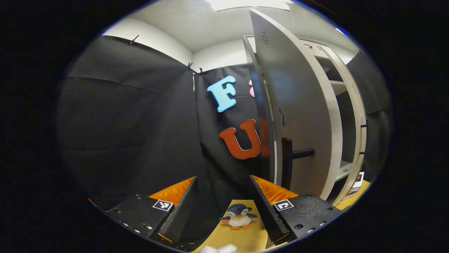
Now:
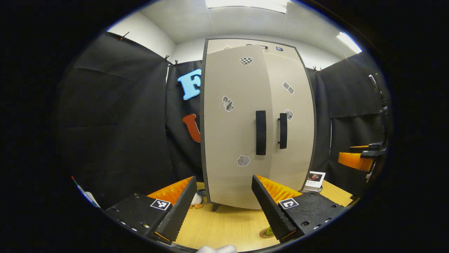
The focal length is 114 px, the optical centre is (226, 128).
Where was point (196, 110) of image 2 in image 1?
[235, 122]
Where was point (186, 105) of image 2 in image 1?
[221, 118]
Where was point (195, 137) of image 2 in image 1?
[236, 154]
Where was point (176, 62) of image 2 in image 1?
[201, 69]
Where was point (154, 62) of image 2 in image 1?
[177, 69]
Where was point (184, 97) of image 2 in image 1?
[219, 109]
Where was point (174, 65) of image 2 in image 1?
[199, 74]
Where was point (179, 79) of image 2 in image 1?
[208, 89]
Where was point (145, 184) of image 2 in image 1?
hidden
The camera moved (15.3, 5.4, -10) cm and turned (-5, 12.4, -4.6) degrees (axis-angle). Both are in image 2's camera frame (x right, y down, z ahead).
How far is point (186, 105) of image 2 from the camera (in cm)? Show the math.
In image 1: (221, 118)
Lens distortion: too large to triangulate
Depth by eye ≈ 97.7 cm
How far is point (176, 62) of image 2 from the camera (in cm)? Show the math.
In image 1: (201, 69)
Lens distortion: too large to triangulate
Depth by eye ≈ 91.5 cm
